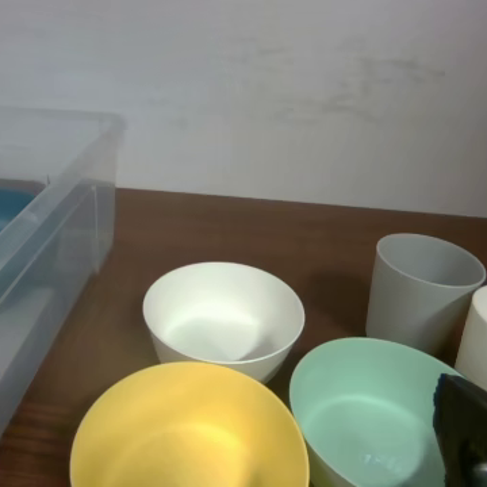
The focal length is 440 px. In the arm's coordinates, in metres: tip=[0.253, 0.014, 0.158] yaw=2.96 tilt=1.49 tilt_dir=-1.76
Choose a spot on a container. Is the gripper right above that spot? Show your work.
Container: pixel (0, 302)
Going straight down, the gripper lands: below the picture
Offset right in the picture ~ -0.102 m
Offset up in the picture ~ 0.117 m
Picture right, in the arm's axes = (cos(yaw), sin(yaw)) = (cos(2.96), sin(2.96)) = (-0.984, 0.181)
Picture up, in the arm's axes = (-sin(yaw), cos(yaw)) = (-0.181, -0.984)
Move = offset right * picture right + offset up * picture up = -0.102 * (-0.984, 0.181) + 0.117 * (-0.181, -0.984) = (0.079, -0.134) m
New position = tip + move = (0.253, 0.014) + (0.079, -0.134) = (0.332, -0.120) m
Distance to move = sqrt(0.079**2 + (-0.134)**2) = 0.156 m
Lined up (within 0.02 m)? 0.156 >= 0.02, so no
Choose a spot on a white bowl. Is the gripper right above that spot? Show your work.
White bowl: pixel (223, 311)
Going straight down, the gripper lands: below the picture
Offset right in the picture ~ 0.026 m
Offset up in the picture ~ 0.238 m
Picture right, in the arm's axes = (cos(yaw), sin(yaw)) = (cos(2.96), sin(2.96)) = (-0.984, 0.181)
Picture up, in the arm's axes = (-sin(yaw), cos(yaw)) = (-0.181, -0.984)
Move = offset right * picture right + offset up * picture up = 0.026 * (-0.984, 0.181) + 0.238 * (-0.181, -0.984) = (-0.069, -0.229) m
New position = tip + move = (0.253, 0.014) + (-0.069, -0.229) = (0.184, -0.215) m
Distance to move = sqrt((-0.069)**2 + (-0.229)**2) = 0.239 m
Lined up (within 0.02 m)? 0.239 >= 0.02, so no
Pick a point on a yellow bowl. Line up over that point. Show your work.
Yellow bowl: pixel (187, 426)
Going straight down, the gripper lands: below the picture
Offset right in the picture ~ -0.002 m
Offset up in the picture ~ 0.122 m
Picture right, in the arm's axes = (cos(yaw), sin(yaw)) = (cos(2.96), sin(2.96)) = (-0.984, 0.181)
Picture up, in the arm's axes = (-sin(yaw), cos(yaw)) = (-0.181, -0.984)
Move = offset right * picture right + offset up * picture up = -0.002 * (-0.984, 0.181) + 0.122 * (-0.181, -0.984) = (-0.020, -0.120) m
New position = tip + move = (0.253, 0.014) + (-0.020, -0.120) = (0.233, -0.106) m
Distance to move = sqrt((-0.020)**2 + (-0.120)**2) = 0.122 m
Lined up before moving (within 0.02 m)? 0.122 >= 0.02, so no
